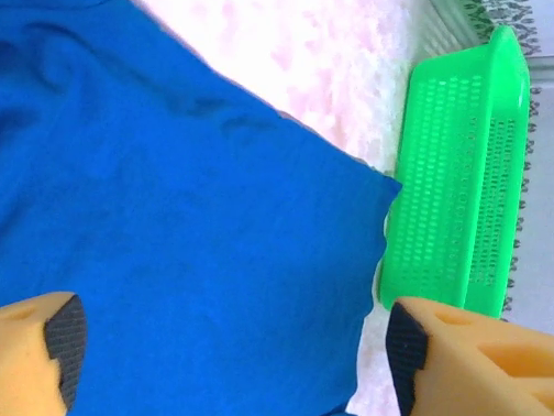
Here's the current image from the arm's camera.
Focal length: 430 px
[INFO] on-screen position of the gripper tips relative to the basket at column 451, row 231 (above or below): Below.
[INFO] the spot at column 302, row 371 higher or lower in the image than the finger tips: Lower.
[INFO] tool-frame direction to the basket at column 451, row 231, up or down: Down.
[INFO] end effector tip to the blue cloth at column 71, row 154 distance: 135 millimeters.
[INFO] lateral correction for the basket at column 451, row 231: Right 226 millimeters.
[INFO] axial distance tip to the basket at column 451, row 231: 304 millimeters.
